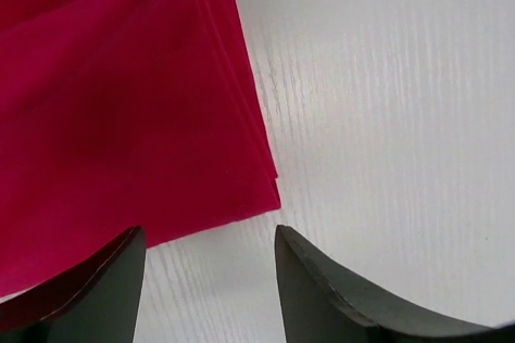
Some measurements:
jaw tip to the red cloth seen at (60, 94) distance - 77 mm
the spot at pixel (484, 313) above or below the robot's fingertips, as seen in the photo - below
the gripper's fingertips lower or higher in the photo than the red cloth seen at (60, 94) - lower
